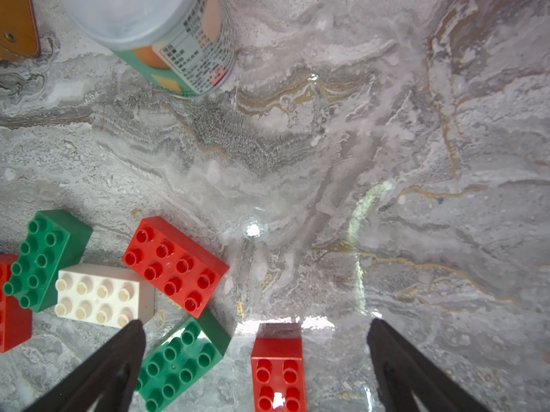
Give me the depth of the red brick @ 277,371. [centimeters] Answer: 14.2
Depth to the spot at pixel 37,282, please. [centimeters] Answer: 14.6
the depth at the spot at pixel 413,394, in centimeters? Answer: 7.5
Which one is deeper in the image, the spot at pixel 157,49 or the spot at pixel 18,266? Answer: spot at pixel 18,266
How far would I have to move to get from the spot at pixel 157,49 to the red brick @ 277,371 in a straight line, in centimeters? Answer: 17.4
